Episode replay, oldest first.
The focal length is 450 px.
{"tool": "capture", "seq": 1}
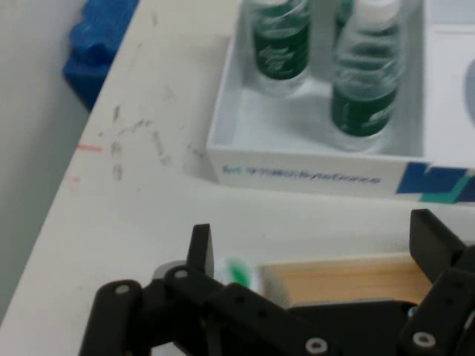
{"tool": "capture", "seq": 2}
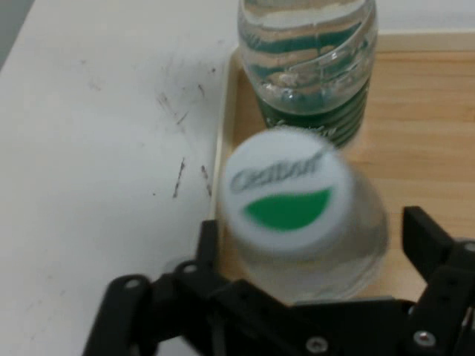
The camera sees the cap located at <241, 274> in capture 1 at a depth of 43.3 centimeters.
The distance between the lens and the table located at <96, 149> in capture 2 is 33.6 centimeters.
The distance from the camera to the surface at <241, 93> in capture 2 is 32.4 centimeters.
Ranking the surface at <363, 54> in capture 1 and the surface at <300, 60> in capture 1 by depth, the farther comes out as the surface at <300, 60> in capture 1.
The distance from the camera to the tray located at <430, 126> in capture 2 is 29.5 centimeters.
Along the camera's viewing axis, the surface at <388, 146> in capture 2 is 29.5 centimeters out.
